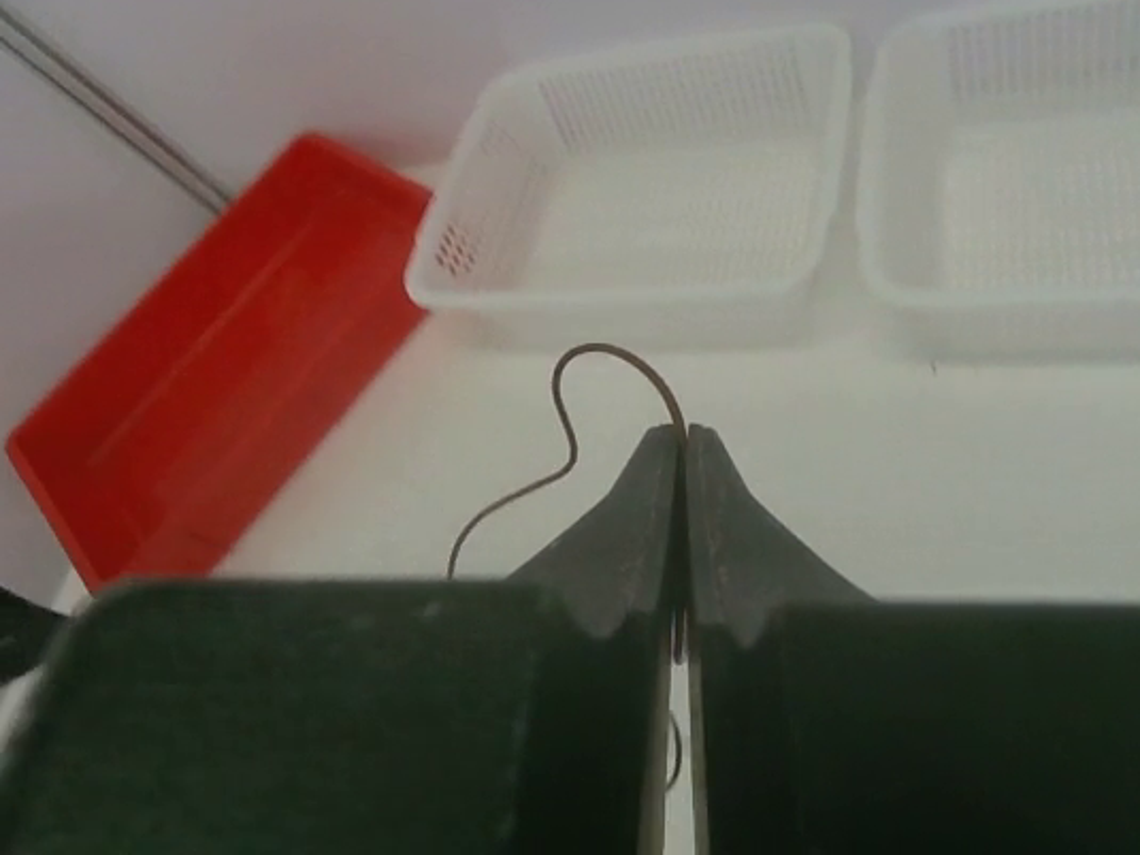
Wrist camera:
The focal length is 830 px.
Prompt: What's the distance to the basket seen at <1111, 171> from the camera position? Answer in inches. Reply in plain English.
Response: The basket seen at <1111, 171> sits 24.5 in from the camera.

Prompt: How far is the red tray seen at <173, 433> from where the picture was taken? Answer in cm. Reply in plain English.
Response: The depth of the red tray seen at <173, 433> is 84.8 cm.

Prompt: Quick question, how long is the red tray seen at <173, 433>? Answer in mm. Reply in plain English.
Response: Physically, the red tray seen at <173, 433> is about 431 mm in length.

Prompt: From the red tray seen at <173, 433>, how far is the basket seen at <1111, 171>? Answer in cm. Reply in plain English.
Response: The red tray seen at <173, 433> and the basket seen at <1111, 171> are 90.4 cm apart.

